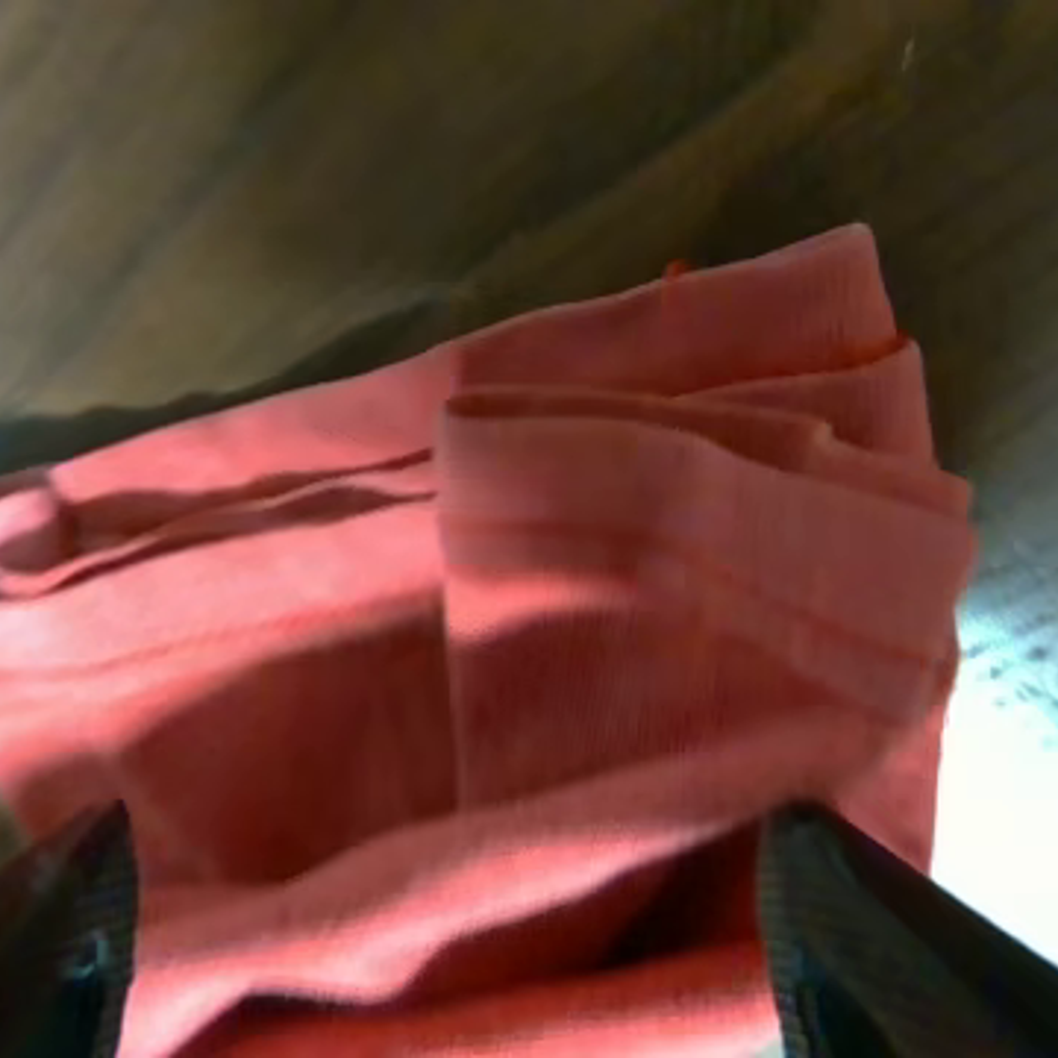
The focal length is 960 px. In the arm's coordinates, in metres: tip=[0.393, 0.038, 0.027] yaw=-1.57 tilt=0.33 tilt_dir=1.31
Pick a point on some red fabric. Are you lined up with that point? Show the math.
Red fabric: at (465, 618)
Where the gripper would land: (471, 809)
Gap right in the picture ≈ -0.004 m
Gap up in the picture ≈ 0.017 m
Picture right, in the arm's axes = (cos(yaw), sin(yaw)) = (cos(-1.57), sin(-1.57)) = (0.001, -1.000)
Picture up, in the arm's axes = (-sin(yaw), cos(yaw)) = (1.000, 0.001)
Move = gap right * picture right + gap up * picture up = -0.004 * (0.001, -1.000) + 0.017 * (1.000, 0.001) = (0.017, 0.004) m
New position = tip + move = (0.393, 0.038) + (0.017, 0.004) = (0.410, 0.042) m
Length of the move = sqrt(0.017^2 + 0.004^2) = 0.017 m
Lined up (within 0.02 m)? 0.017 < 0.02, so yes
